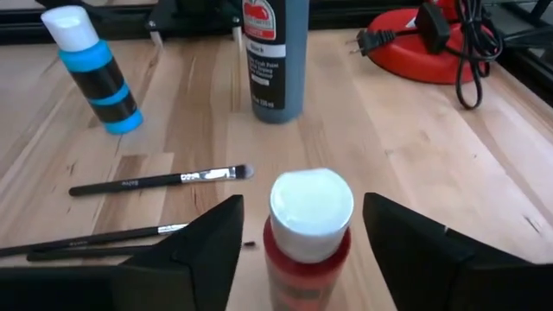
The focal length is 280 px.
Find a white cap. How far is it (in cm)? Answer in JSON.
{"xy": [309, 226], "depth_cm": 8.3}
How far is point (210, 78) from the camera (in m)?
0.32
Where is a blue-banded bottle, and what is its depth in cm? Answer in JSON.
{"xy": [93, 73], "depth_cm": 21.2}
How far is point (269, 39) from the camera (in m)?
0.20
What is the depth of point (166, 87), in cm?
30.4
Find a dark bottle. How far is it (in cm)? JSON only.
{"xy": [276, 60], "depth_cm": 21.3}
